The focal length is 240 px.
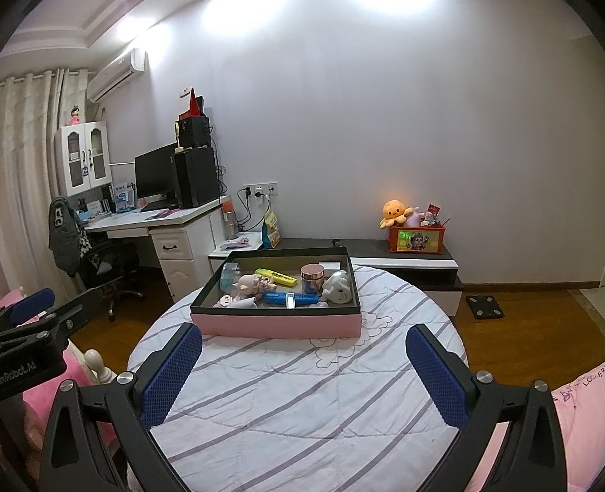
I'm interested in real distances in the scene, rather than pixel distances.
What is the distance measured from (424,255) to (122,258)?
2174 millimetres

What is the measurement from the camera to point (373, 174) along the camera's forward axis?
4.614 ft

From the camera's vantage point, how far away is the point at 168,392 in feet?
0.227

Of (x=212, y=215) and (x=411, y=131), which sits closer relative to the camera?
(x=411, y=131)

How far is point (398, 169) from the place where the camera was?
1.356m

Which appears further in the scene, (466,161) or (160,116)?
(160,116)

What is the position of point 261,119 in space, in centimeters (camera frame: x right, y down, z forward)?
(-26.2, -82.2, 141.8)

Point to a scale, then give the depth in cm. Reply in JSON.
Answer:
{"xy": [484, 306], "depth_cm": 129.0}

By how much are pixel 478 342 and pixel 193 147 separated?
2.040 meters

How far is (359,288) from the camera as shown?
483 millimetres

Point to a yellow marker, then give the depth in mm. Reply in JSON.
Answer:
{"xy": [276, 277], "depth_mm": 515}

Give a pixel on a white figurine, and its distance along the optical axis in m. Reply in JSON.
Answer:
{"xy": [339, 287], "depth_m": 0.420}

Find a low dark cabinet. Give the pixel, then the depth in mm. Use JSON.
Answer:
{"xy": [406, 258], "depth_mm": 1253}

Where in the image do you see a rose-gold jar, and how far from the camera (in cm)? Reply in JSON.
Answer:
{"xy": [312, 277], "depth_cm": 44.7}

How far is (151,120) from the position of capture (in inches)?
61.83

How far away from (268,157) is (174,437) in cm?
154.2

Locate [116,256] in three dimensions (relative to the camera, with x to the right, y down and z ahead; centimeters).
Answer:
(-150.3, 6.5, 156.0)

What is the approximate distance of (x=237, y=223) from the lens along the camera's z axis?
5.608ft

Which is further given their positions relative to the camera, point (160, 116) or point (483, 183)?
point (160, 116)

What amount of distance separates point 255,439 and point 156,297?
198.7 cm

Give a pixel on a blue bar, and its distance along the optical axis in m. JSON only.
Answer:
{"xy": [279, 298], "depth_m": 0.443}

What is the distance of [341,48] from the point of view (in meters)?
1.136

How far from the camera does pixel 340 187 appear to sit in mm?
1485
